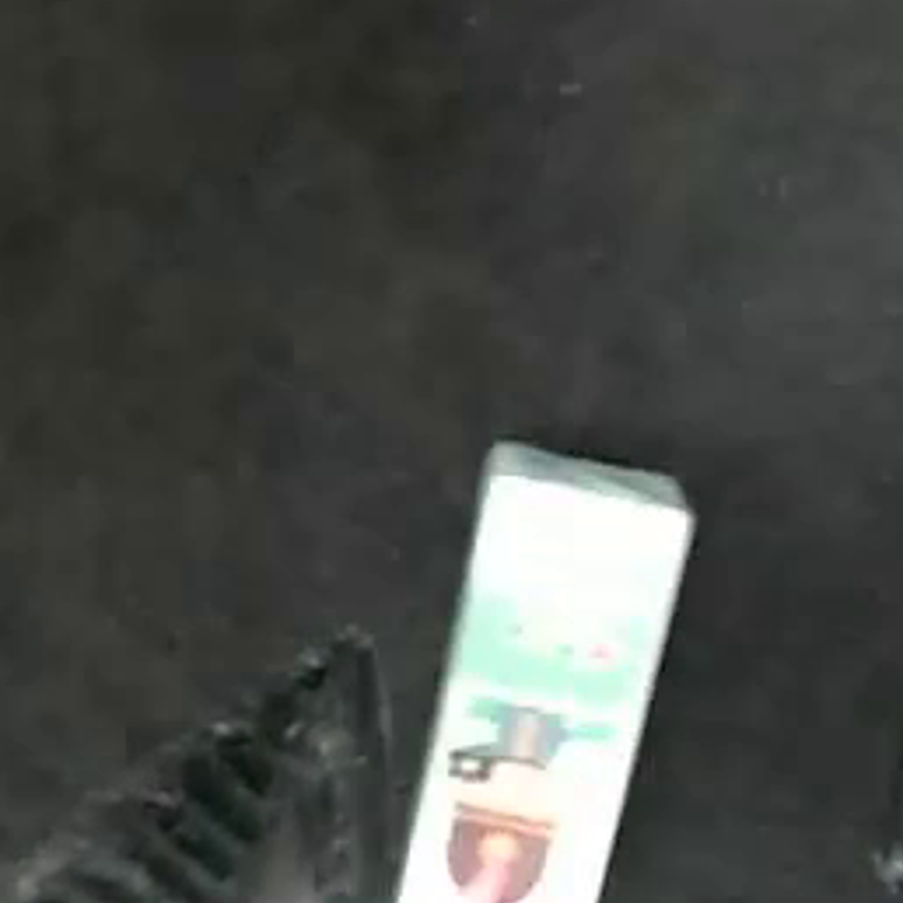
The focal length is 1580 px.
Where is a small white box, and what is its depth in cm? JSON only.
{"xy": [526, 785], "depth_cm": 14.3}
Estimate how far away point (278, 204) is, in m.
0.140
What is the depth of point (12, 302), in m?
0.142
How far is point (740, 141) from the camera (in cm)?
13.8
